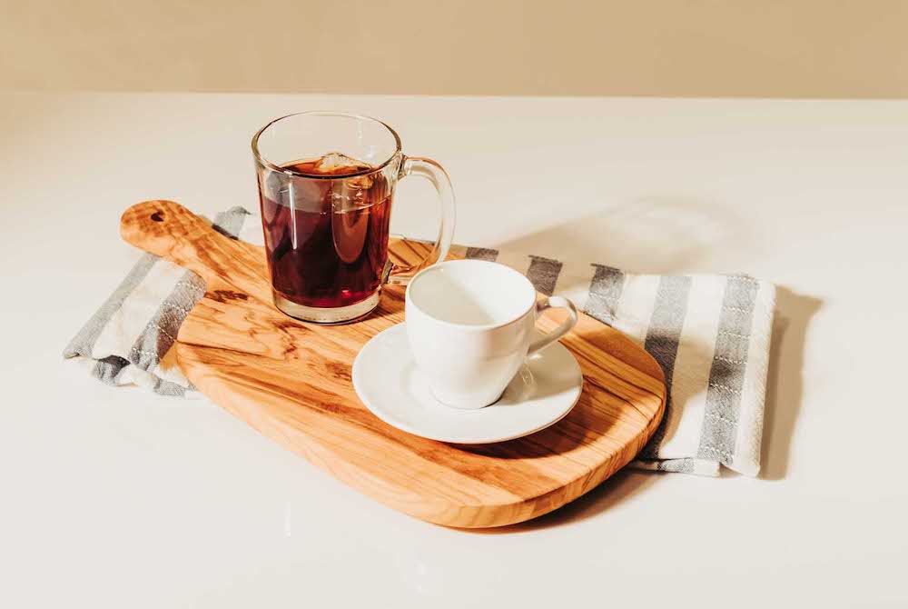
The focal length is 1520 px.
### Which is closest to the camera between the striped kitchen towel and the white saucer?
the white saucer

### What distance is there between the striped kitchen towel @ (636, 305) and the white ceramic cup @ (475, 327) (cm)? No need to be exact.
20 centimeters

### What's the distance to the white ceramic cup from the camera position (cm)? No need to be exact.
77 centimeters

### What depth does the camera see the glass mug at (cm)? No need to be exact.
87 centimeters

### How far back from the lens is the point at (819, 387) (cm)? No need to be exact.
89 centimeters

